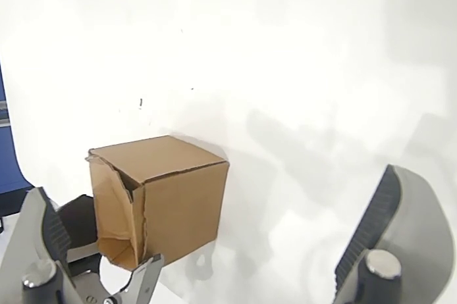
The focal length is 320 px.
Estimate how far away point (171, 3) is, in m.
0.260
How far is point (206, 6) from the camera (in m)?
0.237
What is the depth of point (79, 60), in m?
0.388
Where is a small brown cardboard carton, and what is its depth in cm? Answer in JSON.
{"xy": [158, 191], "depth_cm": 21.5}
